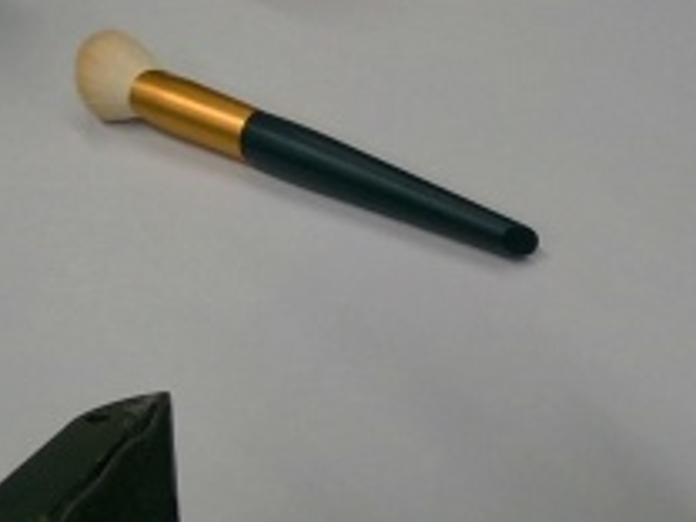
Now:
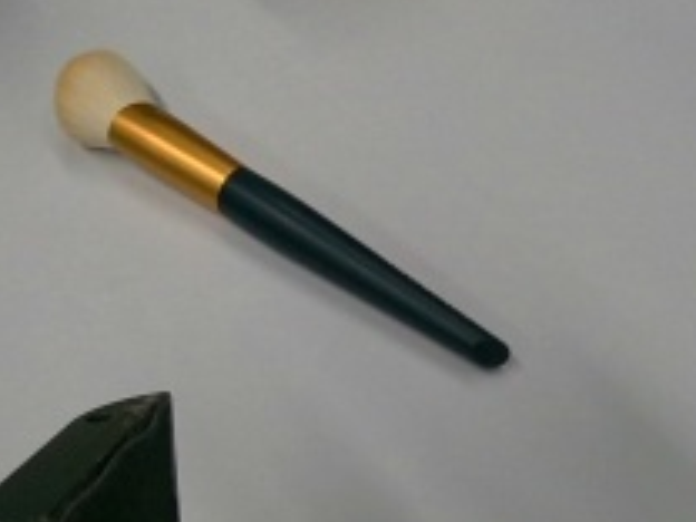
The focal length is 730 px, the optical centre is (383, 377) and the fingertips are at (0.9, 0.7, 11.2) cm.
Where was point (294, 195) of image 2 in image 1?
[311, 128]
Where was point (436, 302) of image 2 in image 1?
[459, 200]
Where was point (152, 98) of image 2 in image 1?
[164, 68]
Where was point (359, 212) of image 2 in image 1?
[375, 143]
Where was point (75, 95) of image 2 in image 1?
[95, 64]
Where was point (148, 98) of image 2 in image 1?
[162, 67]
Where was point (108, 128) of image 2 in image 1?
[128, 93]
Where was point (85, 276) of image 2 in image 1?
[113, 225]
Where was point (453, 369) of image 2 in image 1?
[481, 264]
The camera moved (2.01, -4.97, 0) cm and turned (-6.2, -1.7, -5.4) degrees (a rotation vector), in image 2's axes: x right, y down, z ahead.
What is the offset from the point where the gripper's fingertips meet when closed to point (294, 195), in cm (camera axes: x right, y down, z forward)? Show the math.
Same point in image 1: (311, 128)
Lens distortion: small
Without the rotation = (311, 128) rotated by (6.2, 1.7, 5.4) degrees = (359, 32)
Parallax in y = 32 − 195 = -163 px
Pixels from centre = 32 − 377 = -345 px
Depth = (focal length × move down − pixels from centre × move ahead) ÷ parallax = (730 × (-4.97) − (-345) × 0) ÷ (-163) = (-3628.1 − 0) ÷ (-163) = -3628.1 ÷ (-163) = 22.3 cm
Right of the camera = (x − centre x) × depth ÷ focal length = (294 − 383) × 22.3 ÷ 730 = -2.7 cm
Down from the camera = (y − centre y) × depth ÷ focal length = (195 − 377) × 22.3 ÷ 730 = -5.6 cm
From the fingertips = (right, down, depth) − fingertips = (-2.7, -5.6, 22.3) − (0.9, 0.7, 11.2) = (-3.6, -6.3, 11.1) cm
If I closed now, would that point be between the fingertips? no
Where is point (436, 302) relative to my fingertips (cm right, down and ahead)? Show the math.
Same point in image 1: (459, 200)
Lens distortion: small
Without the rotation = (459, 200) rotated by (6.2, 1.7, 5.4) degrees = (505, 122)
Parallax in y = 122 − 302 = -180 px
Pixels from centre = 122 − 377 = -255 px
Depth = (focal length × move down − pixels from centre × move ahead) ÷ parallax = (730 × (-4.97) − (-255) × 0) ÷ (-180) = (-3628.1 − 0) ÷ (-180) = -3628.1 ÷ (-180) = 20.2 cm
Right of the camera = (x − centre x) × depth ÷ focal length = (436 − 383) × 20.2 ÷ 730 = 1.5 cm
Down from the camera = (y − centre y) × depth ÷ focal length = (302 − 377) × 20.2 ÷ 730 = -2.1 cm
From the fingertips = (right, down, depth) − fingertips = (1.5, -2.1, 20.2) − (0.9, 0.7, 11.2) = (0.6, -2.8, 9.0) cm
If I closed now, would that point be between the fingertips? no
